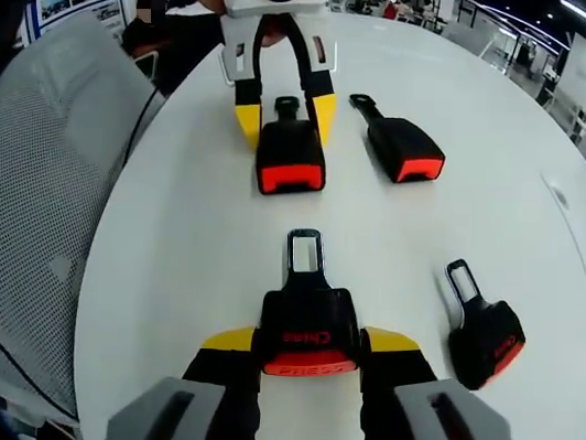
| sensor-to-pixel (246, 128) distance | 18.5 cm |
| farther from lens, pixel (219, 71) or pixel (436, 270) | Pixel (219, 71) |
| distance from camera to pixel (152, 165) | 21.1 cm |
